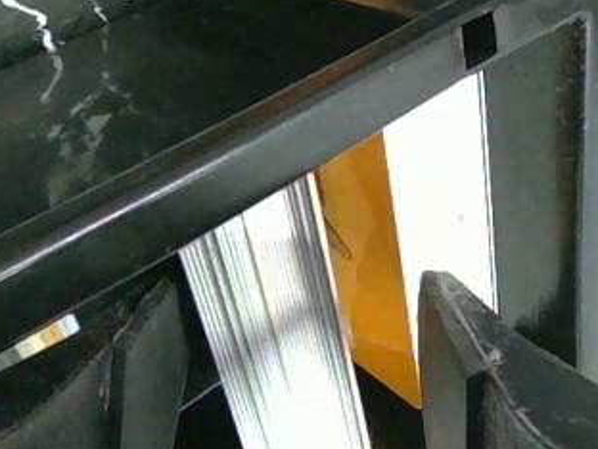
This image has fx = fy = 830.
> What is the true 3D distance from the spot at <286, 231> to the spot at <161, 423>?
4.2 cm.
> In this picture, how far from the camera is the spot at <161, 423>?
12.8 cm.
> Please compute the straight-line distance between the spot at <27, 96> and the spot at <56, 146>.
1.9 cm.
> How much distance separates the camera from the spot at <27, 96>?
14.5 cm.
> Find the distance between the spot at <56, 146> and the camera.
13.1 cm.
